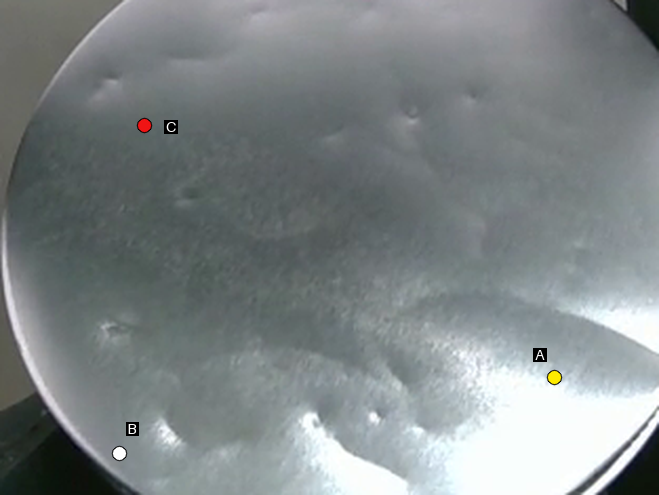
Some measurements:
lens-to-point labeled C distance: 9.7 cm.
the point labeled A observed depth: 8.1 cm.
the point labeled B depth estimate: 8.2 cm.
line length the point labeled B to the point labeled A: 4.4 cm.
